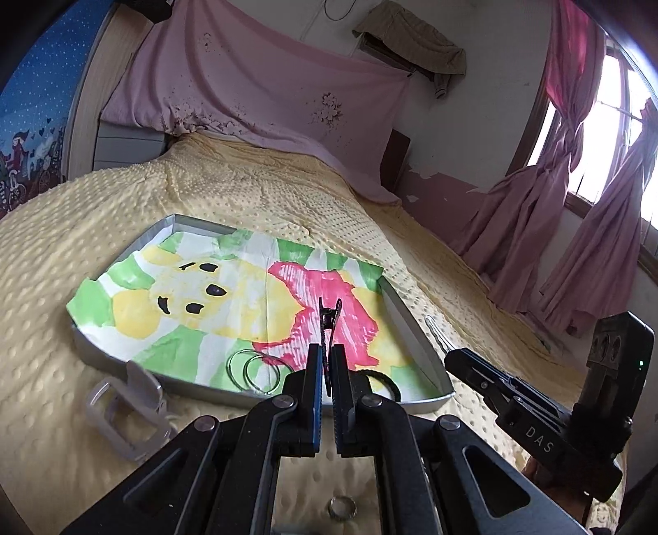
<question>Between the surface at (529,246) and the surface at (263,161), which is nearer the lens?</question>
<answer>The surface at (529,246).</answer>
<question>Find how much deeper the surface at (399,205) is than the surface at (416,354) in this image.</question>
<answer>1166 millimetres.</answer>
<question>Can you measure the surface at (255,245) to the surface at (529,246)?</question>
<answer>965 millimetres.</answer>
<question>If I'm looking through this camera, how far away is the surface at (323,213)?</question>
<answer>665 millimetres.</answer>
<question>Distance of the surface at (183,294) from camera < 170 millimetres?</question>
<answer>No.</answer>
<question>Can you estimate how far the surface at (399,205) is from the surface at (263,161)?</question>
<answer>871 millimetres.</answer>
